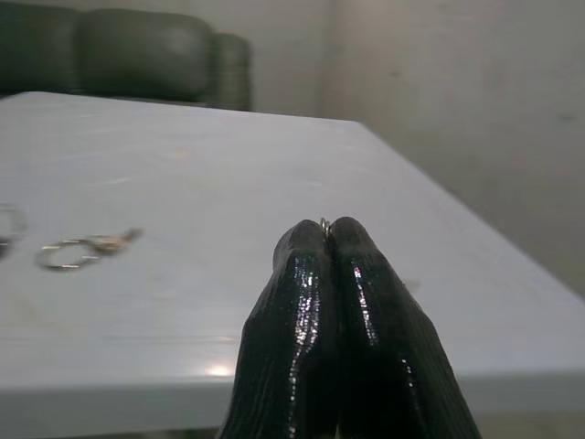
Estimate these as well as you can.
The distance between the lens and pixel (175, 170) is 46 cm.
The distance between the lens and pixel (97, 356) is 20 cm.
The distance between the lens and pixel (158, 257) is 29 cm.
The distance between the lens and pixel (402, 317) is 6 cm.
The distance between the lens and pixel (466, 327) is 25 cm.
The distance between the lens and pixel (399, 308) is 6 cm.
